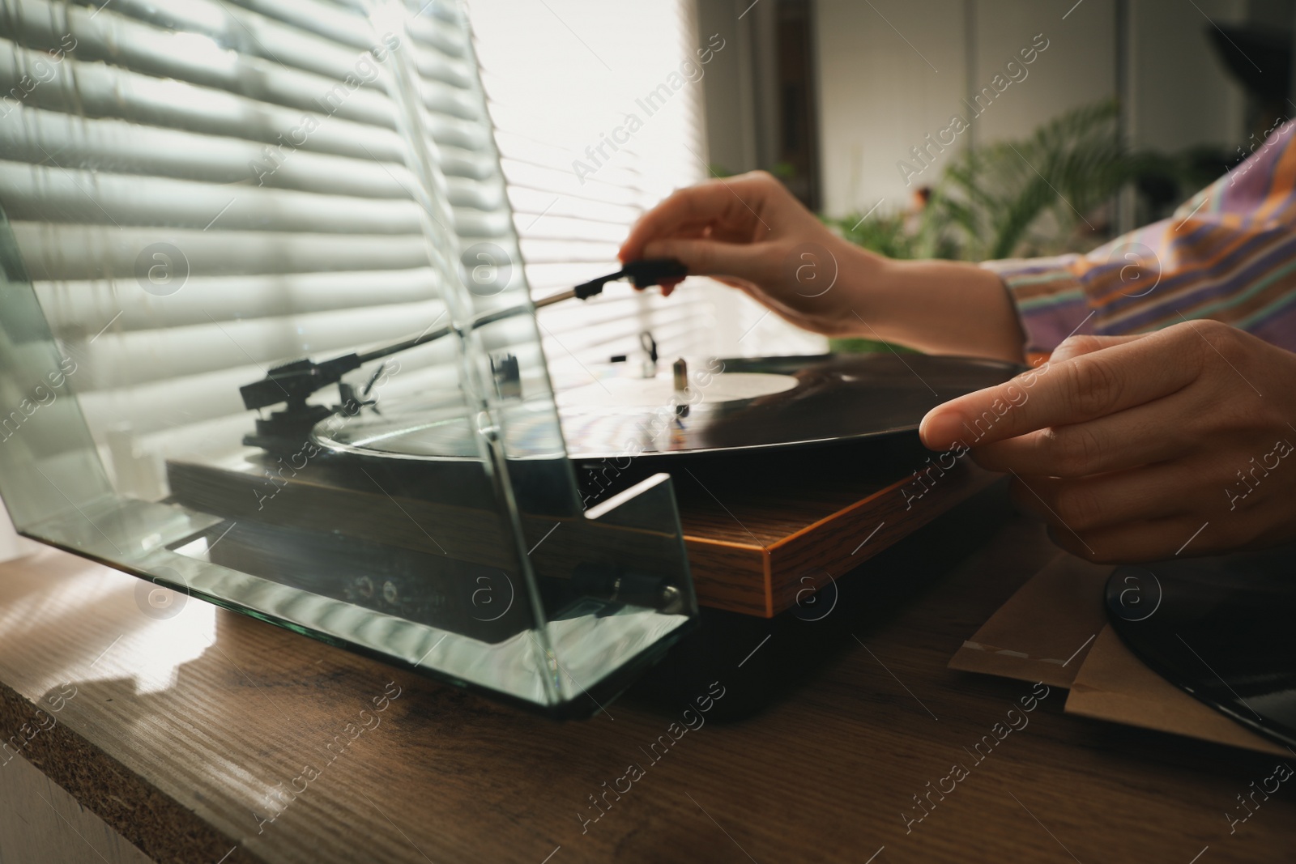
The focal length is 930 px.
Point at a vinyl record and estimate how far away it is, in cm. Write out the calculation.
Location: (693, 410)
Endpoints: (321, 440), (1021, 368)
Apparent span = √((1021 - 321)² + (440 - 368)²) = 704 px
Real span ≈ 32.7 cm
Distance = focal length · real span / apparent span = 930 · 32.7 / 704 = 43.2 cm
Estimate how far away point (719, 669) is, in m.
0.31
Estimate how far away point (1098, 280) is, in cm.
64.6
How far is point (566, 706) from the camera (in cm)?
24.4
